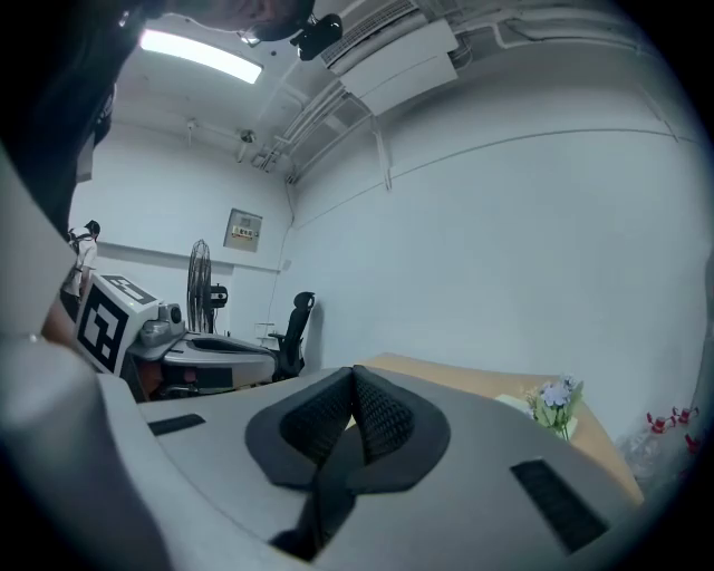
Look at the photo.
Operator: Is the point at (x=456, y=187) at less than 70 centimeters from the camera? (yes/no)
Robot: no
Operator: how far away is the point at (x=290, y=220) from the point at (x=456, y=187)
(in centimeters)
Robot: 228.0 centimeters
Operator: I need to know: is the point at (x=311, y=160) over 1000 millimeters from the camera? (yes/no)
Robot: yes
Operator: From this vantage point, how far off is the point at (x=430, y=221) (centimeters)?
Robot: 101.6 centimeters
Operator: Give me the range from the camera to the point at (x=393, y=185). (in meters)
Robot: 1.245 meters
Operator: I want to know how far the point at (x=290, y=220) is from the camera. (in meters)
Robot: 2.426 meters
